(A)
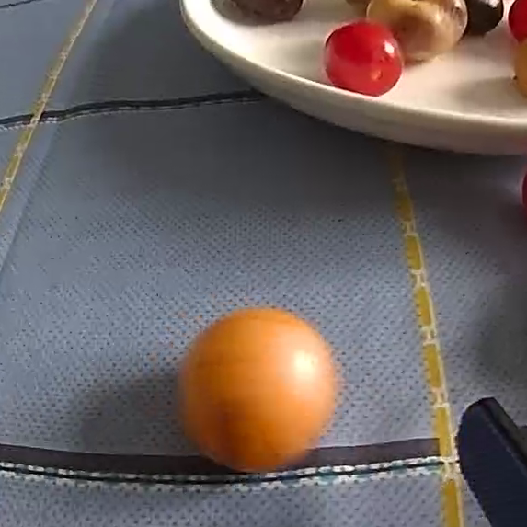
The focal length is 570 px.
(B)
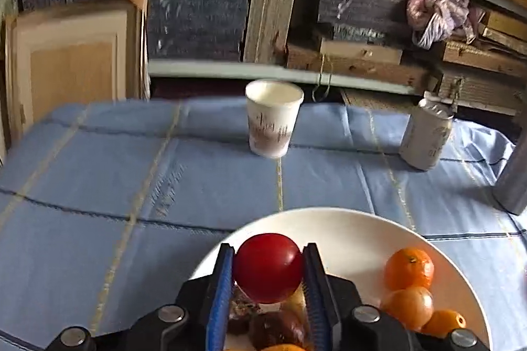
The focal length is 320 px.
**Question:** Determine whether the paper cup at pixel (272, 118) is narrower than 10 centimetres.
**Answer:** Yes

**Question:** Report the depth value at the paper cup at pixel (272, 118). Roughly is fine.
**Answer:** Approx. 39 centimetres

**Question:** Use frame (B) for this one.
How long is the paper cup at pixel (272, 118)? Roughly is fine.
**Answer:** Approx. 10 centimetres

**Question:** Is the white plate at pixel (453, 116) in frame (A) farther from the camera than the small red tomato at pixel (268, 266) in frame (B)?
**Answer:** Yes

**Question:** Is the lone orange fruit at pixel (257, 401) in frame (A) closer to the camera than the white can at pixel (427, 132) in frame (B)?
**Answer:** Yes

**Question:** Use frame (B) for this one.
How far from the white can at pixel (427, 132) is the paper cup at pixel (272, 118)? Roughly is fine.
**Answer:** Approx. 21 centimetres

